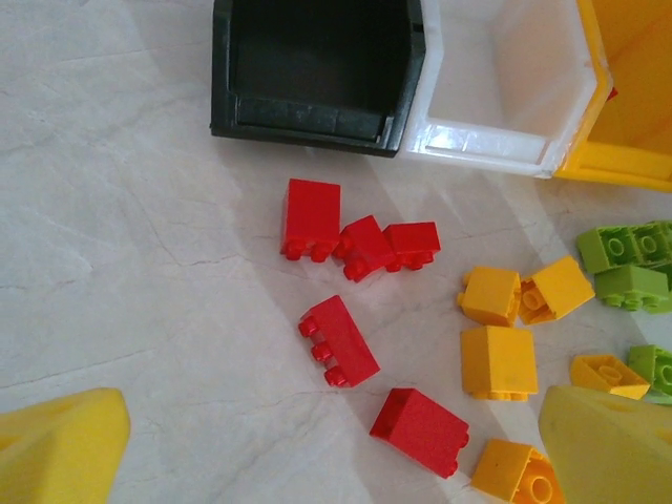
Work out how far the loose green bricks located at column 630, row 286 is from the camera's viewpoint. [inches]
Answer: 11.2
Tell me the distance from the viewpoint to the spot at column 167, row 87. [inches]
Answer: 11.1
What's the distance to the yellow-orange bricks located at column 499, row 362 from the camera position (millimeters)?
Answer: 242
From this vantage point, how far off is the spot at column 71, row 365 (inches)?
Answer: 8.6
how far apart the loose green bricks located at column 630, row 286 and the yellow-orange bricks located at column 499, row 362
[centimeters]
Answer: 12.5
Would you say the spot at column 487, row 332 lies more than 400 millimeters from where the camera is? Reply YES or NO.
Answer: NO
